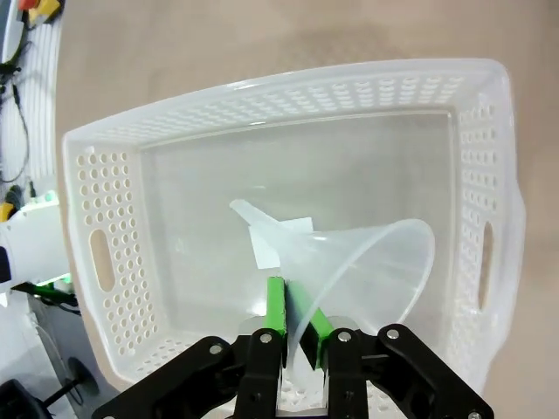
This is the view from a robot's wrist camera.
Q: farther from camera: the spot at pixel x=341, y=205 than the spot at pixel x=130, y=194? Answer in JSON.
A: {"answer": false}
Q: farther from camera: the spot at pixel x=437, y=264 than the spot at pixel x=468, y=333? Answer in JSON.
A: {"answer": true}
Q: farther from camera: the spot at pixel x=445, y=372 than the spot at pixel x=479, y=191? Answer in JSON.
A: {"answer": false}
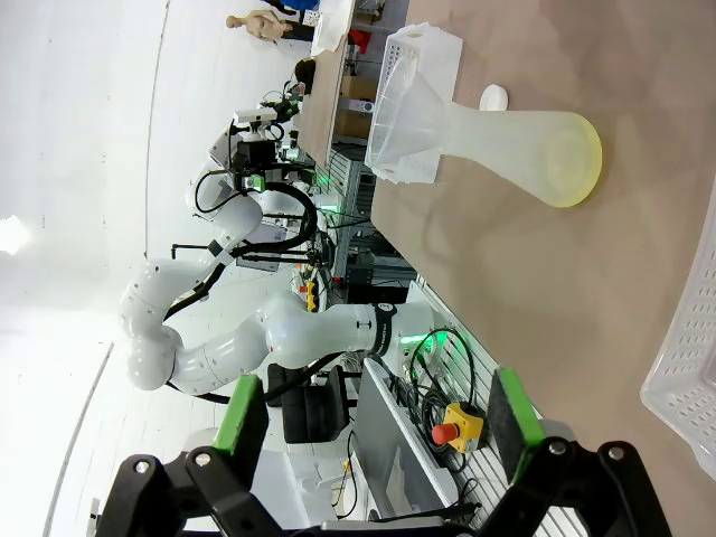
Q: farther from camera: the spot at pixel x=152, y=109 than the spot at pixel x=538, y=72? Answer in JSON.
A: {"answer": true}
Q: farther from camera: the spot at pixel x=91, y=454 than the spot at pixel x=473, y=63? Answer in JSON.
A: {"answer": true}
Q: farther from camera: the spot at pixel x=331, y=72 than the spot at pixel x=412, y=432? Answer in JSON.
A: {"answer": true}
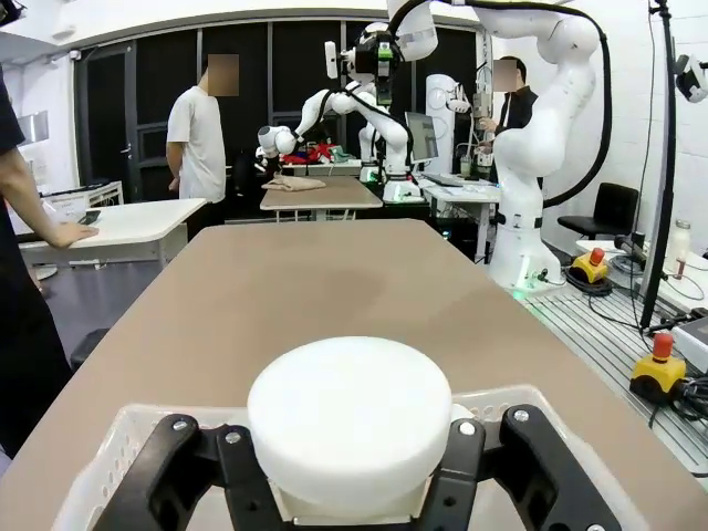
Q: farther from camera: the spot at pixel x=261, y=106 than the spot at pixel x=610, y=322? Answer in JSON.
A: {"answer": true}
Q: farther from camera: the spot at pixel x=623, y=111 than the spot at pixel x=90, y=127? Answer in JSON.
A: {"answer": false}
Q: farther from camera: the spot at pixel x=91, y=71 than the spot at pixel x=66, y=304? Answer in JSON.
A: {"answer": true}
